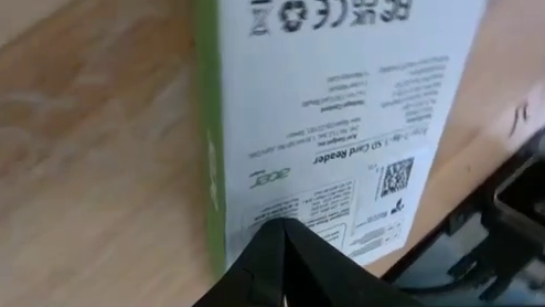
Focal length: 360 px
### Seen from the camera, which is farther off, point column 226, row 290 or point column 416, row 1?
point column 416, row 1

### Guess how far point column 369, row 104 is from the lens. Use inches. Round it. Digits only.
4

### How far off is point column 401, row 76 from whoever took this picture (inches)? Round it. Digits only.
4

### distance camera point column 308, row 252
Use inches. Round it. Digits only.
3

### For this image, determine the depth of point column 298, row 86. Use inches. Round it. Digits only.
4

### What's the 3D distance point column 308, row 252 to point column 369, row 104 (inches)? Round it. Digits only.
2

